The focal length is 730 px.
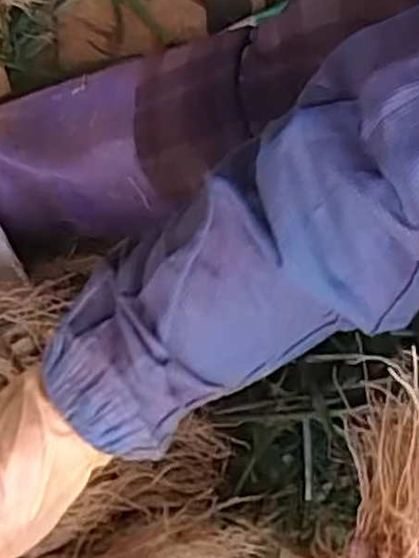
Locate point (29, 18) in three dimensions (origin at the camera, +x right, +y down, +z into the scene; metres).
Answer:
(-0.199, -0.287, 0.785)

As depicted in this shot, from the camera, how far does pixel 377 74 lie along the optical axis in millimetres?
254

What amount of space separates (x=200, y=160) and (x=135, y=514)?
0.729 ft

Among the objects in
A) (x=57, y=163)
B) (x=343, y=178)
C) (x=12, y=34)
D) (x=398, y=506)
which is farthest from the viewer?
(x=12, y=34)

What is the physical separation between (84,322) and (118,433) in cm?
4.8

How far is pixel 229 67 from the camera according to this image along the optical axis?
488mm

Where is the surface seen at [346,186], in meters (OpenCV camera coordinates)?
(0.051, -0.034, 0.264)

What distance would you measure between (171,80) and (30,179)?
0.149 meters

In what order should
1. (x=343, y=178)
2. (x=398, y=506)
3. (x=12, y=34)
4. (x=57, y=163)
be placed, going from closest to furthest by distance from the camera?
(x=343, y=178) < (x=398, y=506) < (x=57, y=163) < (x=12, y=34)

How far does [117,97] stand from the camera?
0.558m

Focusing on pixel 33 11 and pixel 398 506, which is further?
pixel 33 11

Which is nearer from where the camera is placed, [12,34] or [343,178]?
[343,178]

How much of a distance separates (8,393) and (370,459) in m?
0.165

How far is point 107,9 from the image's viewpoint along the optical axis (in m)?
0.785

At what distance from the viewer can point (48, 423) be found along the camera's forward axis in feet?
1.052

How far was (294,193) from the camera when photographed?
27.4 cm

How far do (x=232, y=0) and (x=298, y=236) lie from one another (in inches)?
23.21

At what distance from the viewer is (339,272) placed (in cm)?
28.7

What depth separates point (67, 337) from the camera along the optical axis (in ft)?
1.045

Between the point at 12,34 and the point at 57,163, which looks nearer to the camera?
the point at 57,163

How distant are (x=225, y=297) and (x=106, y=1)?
59.5cm

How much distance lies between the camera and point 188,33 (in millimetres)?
788

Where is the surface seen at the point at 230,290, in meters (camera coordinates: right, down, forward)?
(0.009, 0.004, 0.298)
